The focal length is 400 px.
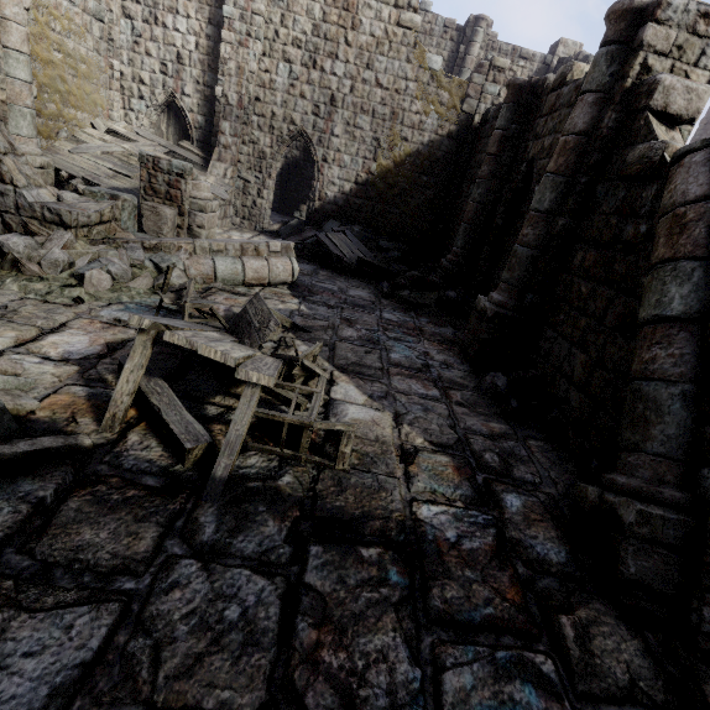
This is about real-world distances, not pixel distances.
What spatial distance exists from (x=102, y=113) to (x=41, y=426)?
15.9 m

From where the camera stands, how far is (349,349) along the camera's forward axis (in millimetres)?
7173

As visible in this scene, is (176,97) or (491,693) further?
(176,97)

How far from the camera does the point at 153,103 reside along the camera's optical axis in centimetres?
1504

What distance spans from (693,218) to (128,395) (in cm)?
577

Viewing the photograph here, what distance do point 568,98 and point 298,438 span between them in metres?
8.70

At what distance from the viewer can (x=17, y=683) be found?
1992 mm

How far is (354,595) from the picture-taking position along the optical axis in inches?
112

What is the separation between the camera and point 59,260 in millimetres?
6485

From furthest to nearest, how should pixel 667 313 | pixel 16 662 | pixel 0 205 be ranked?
pixel 0 205
pixel 667 313
pixel 16 662

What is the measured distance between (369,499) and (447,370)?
13.5ft

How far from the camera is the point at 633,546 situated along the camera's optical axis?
11.0 feet

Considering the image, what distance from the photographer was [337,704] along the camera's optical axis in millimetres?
2224

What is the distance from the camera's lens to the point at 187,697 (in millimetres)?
2102

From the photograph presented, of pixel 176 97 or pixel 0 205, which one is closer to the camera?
pixel 0 205

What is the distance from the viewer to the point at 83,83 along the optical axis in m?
13.3

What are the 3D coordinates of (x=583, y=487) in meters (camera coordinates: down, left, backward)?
(1.41, -2.42, -4.19)

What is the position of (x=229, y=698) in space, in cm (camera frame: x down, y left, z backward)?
(188, 69, -214)

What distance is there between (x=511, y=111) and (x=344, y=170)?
7091 millimetres

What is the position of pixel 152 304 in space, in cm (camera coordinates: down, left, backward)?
(-87, 352, -688)

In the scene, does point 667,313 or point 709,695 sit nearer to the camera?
point 709,695

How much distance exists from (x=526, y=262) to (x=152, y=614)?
7.31m

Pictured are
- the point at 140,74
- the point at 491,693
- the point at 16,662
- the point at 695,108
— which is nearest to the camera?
the point at 16,662
